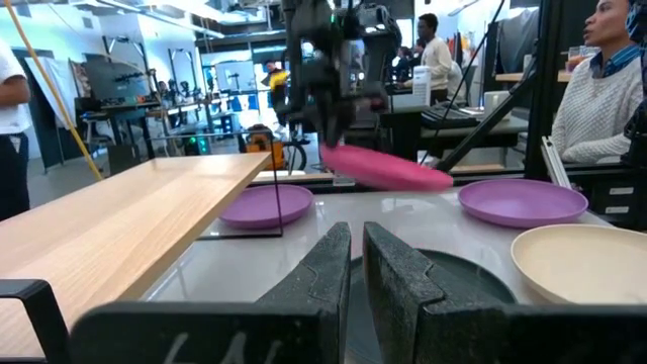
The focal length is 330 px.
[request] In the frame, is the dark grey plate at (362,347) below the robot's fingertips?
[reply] Yes
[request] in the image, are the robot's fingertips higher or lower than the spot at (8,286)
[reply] Higher
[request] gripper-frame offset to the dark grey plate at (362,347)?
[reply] Right: 2.6 cm, down: 20.9 cm, forward: 15.5 cm
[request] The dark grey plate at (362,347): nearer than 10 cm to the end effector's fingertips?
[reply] No
